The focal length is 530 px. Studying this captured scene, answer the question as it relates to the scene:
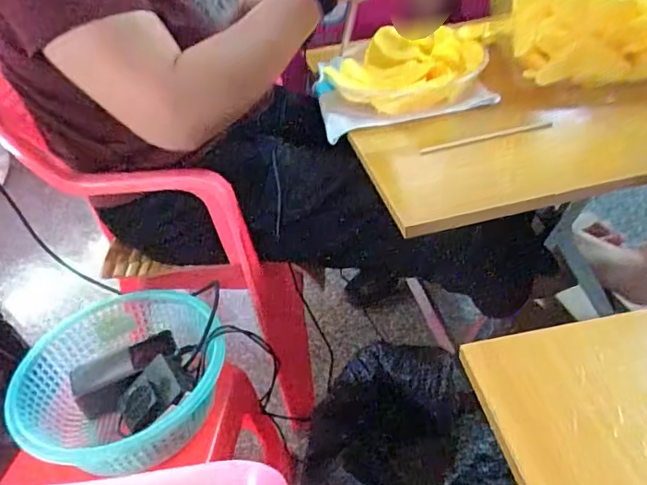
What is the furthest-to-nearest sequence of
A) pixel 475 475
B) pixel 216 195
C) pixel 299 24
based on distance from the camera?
pixel 216 195, pixel 299 24, pixel 475 475

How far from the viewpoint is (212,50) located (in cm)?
59.0

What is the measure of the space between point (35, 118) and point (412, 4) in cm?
81.3

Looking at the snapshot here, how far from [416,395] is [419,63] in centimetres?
46.6

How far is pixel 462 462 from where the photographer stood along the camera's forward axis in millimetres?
558

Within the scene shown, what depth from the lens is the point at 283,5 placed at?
592 millimetres

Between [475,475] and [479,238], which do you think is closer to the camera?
[475,475]

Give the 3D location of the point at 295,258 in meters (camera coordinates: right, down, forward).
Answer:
(-0.042, 0.024, 0.791)

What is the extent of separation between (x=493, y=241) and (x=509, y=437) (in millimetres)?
500

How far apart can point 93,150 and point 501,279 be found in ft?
2.079

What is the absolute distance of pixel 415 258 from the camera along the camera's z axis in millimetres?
807

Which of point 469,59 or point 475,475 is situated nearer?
point 475,475

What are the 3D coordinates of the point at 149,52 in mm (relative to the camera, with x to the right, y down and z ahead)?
(-193, -211, 588)

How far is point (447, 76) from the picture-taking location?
0.687m

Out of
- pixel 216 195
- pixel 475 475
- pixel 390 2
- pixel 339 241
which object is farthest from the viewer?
pixel 390 2

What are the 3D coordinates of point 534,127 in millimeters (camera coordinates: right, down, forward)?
(255, -139, 641)

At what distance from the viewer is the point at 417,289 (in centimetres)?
84.7

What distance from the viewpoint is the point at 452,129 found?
0.658 metres

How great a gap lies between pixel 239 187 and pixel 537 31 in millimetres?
429

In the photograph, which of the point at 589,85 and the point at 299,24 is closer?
the point at 299,24

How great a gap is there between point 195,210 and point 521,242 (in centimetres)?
48.1

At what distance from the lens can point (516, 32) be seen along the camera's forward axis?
70.1 centimetres

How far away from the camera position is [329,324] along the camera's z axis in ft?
3.757
